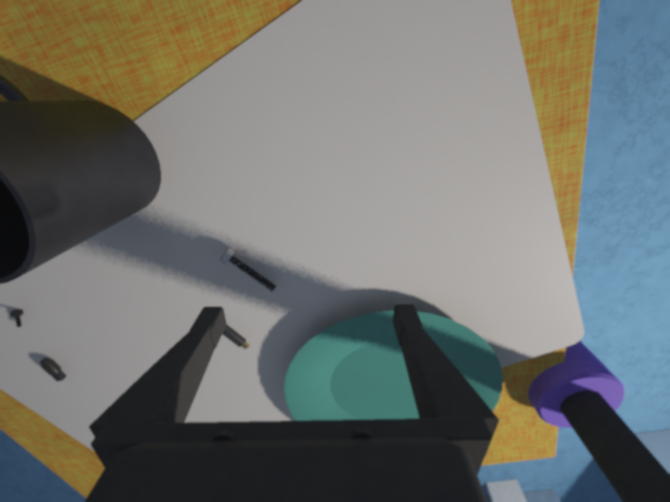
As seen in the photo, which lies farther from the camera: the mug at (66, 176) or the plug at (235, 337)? The plug
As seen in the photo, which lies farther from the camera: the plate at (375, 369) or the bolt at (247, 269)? The plate
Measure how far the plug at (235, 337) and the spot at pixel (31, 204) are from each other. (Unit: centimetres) 20.9 centimetres
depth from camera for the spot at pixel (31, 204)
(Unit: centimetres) 14.2 centimetres
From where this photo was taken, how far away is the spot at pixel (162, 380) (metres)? 0.093 metres
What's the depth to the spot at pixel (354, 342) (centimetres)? 31.1 centimetres
